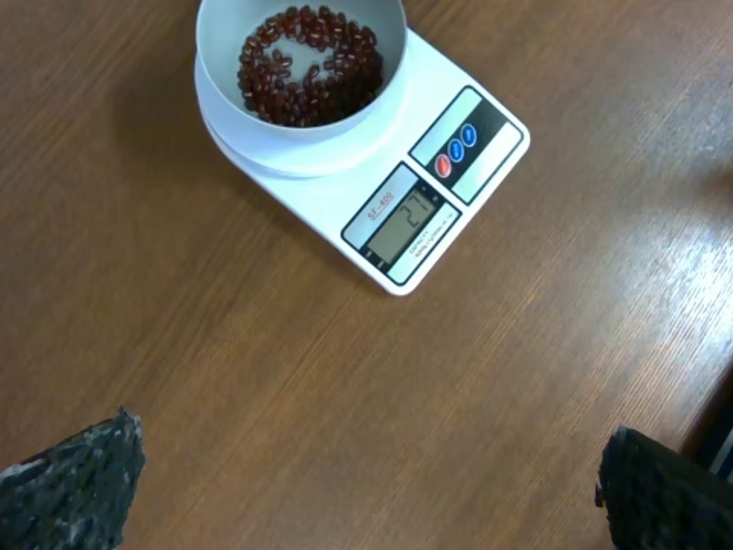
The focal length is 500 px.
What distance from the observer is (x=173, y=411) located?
339 mm

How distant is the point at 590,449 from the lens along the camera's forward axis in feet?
1.110

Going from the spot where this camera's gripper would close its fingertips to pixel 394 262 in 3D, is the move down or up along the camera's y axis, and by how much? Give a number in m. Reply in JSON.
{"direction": "up", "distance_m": 0.043}

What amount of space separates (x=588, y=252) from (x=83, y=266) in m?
0.360

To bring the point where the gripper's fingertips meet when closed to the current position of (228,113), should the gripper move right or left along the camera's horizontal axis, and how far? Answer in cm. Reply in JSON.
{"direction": "left", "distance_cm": 8.8}

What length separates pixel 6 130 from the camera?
0.364 meters

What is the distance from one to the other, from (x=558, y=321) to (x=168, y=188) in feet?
0.965

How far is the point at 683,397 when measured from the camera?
0.343 meters

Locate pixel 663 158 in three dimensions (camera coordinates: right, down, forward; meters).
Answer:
(0.224, -0.088, 0.365)

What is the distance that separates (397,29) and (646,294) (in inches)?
9.88

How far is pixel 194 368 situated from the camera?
0.343 meters

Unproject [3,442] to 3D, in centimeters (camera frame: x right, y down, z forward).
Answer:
(-24.3, 11.2, 33.6)

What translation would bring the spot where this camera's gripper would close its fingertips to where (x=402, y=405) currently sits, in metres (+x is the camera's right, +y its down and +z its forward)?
(0.023, 0.056, 0.245)

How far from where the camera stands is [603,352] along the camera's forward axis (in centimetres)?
34.7

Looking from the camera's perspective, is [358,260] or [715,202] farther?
[715,202]

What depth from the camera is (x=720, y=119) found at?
0.370 metres

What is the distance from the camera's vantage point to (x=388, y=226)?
0.337m

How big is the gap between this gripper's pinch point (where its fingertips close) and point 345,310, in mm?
254

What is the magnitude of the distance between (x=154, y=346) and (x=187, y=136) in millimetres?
152

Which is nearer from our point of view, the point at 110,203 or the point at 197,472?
the point at 197,472

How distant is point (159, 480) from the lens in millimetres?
333

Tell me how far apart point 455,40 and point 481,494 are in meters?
0.331

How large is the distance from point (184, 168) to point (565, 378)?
0.310m

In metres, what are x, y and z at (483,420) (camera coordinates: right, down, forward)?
(0.081, 0.101, 0.340)
